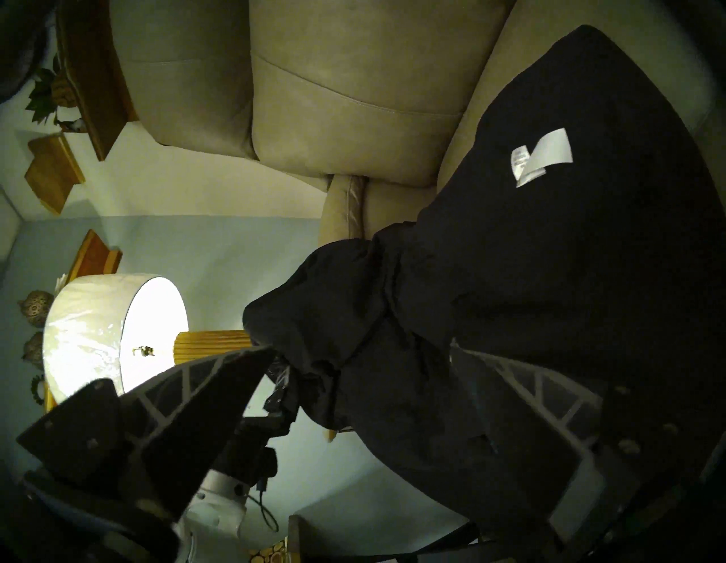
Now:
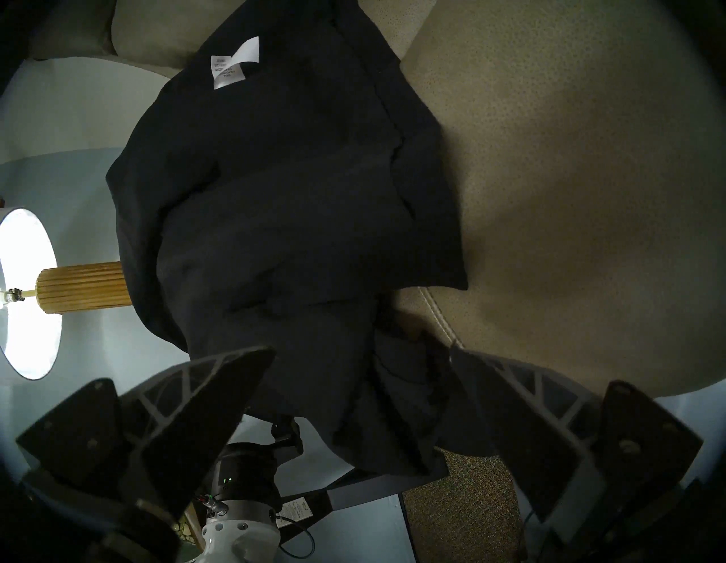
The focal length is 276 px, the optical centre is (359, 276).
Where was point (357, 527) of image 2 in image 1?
out of view
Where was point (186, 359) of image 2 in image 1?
hidden
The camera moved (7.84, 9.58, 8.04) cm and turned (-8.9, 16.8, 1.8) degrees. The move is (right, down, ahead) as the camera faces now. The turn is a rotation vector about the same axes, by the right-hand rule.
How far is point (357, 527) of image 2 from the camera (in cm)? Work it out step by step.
In image 1: out of view, so can't triangulate
Estimated depth ≈ 98.2 cm
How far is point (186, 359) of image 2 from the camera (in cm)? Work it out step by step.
In image 1: hidden, so can't triangulate
Estimated depth ≈ 94.4 cm
